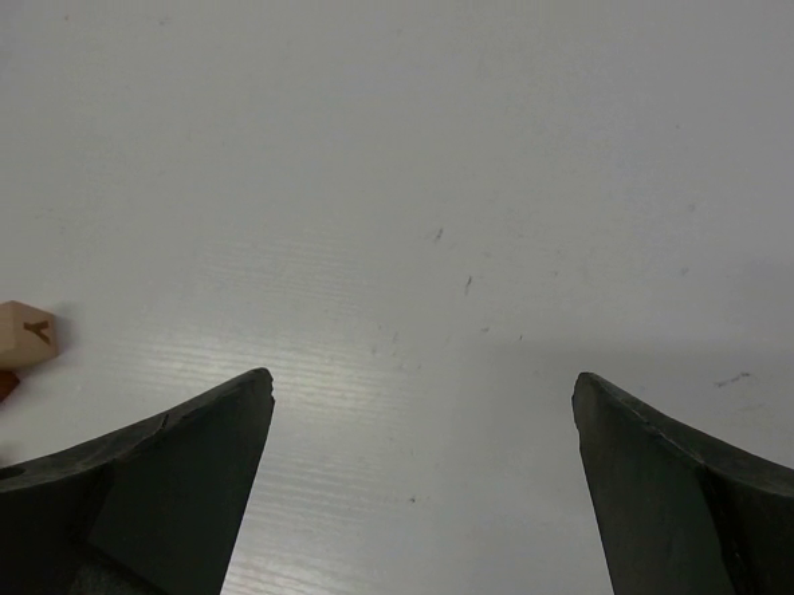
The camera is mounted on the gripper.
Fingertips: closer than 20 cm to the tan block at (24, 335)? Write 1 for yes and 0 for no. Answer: 0
